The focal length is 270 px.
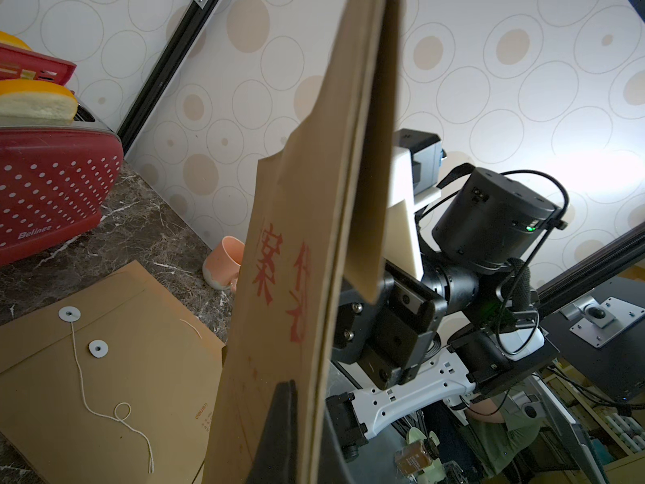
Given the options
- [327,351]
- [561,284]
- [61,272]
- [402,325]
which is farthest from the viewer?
[561,284]

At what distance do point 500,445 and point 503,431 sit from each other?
0.066 metres

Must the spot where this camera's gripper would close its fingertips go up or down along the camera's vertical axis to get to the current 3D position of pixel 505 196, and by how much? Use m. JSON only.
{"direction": "up", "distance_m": 0.080}

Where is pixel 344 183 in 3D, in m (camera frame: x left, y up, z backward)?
(-0.006, 0.015, -0.077)

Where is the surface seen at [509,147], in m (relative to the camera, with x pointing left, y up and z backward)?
(-0.406, 0.195, -0.640)

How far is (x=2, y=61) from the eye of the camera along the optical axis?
0.233 meters

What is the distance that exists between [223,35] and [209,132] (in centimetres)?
21.0

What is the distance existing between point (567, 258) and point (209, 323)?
2.710 ft

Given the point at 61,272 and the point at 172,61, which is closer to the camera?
the point at 61,272

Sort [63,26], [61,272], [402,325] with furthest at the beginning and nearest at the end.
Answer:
[63,26], [61,272], [402,325]

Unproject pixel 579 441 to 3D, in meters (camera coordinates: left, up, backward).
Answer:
(-0.503, -0.369, -0.589)

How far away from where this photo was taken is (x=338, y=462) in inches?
2.48

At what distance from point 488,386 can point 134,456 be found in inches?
20.20

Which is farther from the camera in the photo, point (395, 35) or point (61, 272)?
point (61, 272)

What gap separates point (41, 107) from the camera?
264 mm

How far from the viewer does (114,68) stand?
53.8 cm

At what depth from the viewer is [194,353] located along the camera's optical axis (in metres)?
0.458

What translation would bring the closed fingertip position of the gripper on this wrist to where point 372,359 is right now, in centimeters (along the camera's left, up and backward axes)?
(-4.3, -2.5, -9.5)

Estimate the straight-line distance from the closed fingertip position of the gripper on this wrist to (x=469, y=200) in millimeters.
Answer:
190

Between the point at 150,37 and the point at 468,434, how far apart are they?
195.7 cm

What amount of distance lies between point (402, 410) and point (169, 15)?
873mm

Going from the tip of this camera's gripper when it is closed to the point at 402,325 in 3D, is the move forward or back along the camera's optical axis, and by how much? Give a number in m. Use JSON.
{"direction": "forward", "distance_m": 0.084}

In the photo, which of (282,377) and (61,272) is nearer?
(282,377)

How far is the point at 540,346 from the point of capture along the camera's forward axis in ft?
1.366

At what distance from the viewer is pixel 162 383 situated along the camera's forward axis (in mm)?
386

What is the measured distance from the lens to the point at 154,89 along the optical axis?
2.097 ft

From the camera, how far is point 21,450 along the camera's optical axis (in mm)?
240
